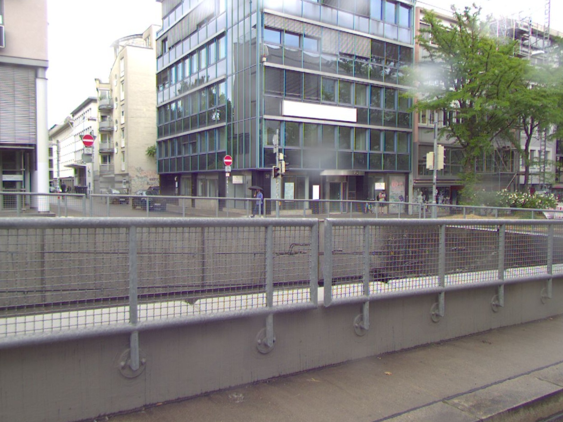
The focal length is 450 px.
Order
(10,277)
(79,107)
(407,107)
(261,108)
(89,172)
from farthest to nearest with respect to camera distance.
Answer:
(79,107) → (89,172) → (407,107) → (261,108) → (10,277)

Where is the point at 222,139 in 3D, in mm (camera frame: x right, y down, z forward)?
(-3488, -4054, 25991)

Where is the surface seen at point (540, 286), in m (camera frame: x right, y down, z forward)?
(3.00, 0.85, 5.59)

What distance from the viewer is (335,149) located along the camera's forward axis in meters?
31.1

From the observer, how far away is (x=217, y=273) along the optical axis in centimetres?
1208

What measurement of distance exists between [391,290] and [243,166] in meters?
14.5

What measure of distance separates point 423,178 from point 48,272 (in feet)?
108

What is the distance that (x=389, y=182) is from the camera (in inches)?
1391

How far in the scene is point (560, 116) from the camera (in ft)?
111

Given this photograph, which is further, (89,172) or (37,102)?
(89,172)

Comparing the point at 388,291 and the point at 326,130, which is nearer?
the point at 388,291

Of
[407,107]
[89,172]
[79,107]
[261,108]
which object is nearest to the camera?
[261,108]

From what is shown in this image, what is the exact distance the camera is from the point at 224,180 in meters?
26.3

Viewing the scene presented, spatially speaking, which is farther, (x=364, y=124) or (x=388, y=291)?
(x=364, y=124)

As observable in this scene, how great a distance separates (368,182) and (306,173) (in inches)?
313

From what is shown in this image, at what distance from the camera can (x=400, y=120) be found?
35.2 meters

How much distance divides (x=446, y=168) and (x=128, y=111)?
34850 millimetres

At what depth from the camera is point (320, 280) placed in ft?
47.9

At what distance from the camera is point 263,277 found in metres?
13.1

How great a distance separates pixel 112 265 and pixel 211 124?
22.4m

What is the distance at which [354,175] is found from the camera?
3368 centimetres

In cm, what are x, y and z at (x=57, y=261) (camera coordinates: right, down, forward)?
(-502, 110, 956)

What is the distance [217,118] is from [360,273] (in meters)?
19.1
